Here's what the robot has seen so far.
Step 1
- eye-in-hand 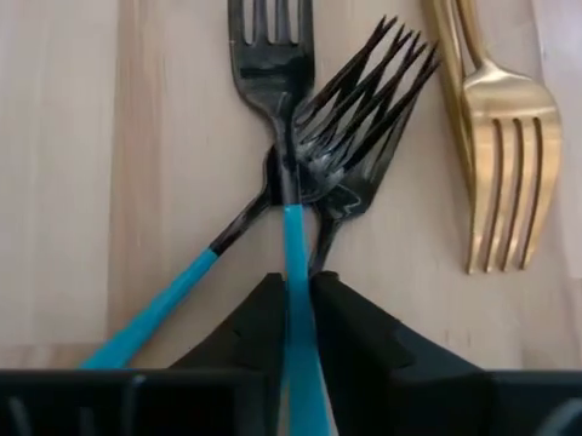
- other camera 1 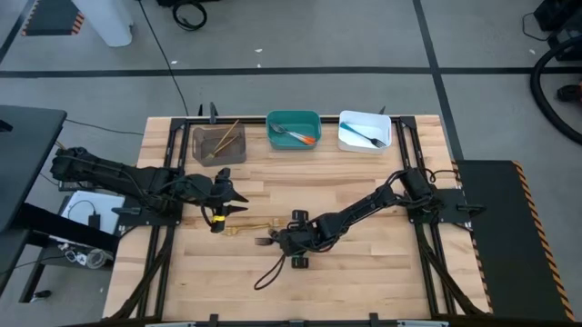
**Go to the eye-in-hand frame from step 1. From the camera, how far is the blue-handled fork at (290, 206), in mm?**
105 millimeters from the camera.

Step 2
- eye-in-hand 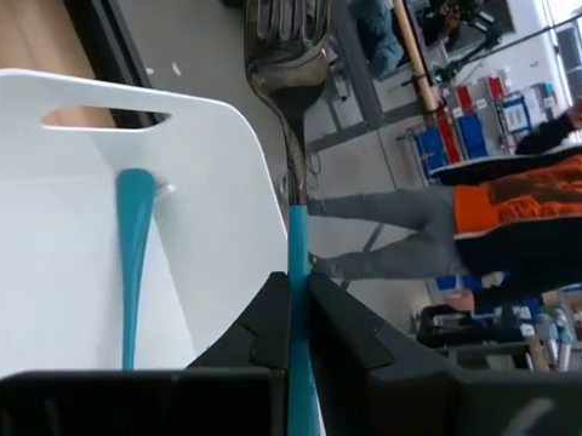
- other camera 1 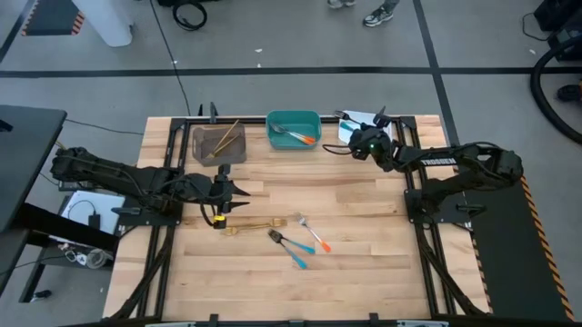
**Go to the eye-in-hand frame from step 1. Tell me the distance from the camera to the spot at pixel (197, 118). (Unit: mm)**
It's about 112 millimeters away.

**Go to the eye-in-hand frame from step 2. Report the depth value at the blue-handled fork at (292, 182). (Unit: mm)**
103 millimeters or so.

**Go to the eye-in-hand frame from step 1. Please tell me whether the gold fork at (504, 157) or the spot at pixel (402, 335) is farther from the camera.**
The gold fork at (504, 157) is the farther one.

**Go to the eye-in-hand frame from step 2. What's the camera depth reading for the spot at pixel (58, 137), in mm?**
Looks like 141 millimeters.

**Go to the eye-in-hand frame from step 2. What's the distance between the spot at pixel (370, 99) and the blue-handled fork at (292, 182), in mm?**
Close to 2371 millimeters.

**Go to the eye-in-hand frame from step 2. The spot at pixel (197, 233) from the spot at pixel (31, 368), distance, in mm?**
Looks like 96 millimeters.

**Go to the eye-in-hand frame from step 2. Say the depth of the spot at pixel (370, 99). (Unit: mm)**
Maybe 2325 millimeters.

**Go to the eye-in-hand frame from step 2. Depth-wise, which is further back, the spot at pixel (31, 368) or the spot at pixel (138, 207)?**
The spot at pixel (138, 207), by depth.

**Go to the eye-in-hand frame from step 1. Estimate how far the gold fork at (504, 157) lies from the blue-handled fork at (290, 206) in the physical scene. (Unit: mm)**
59 millimeters

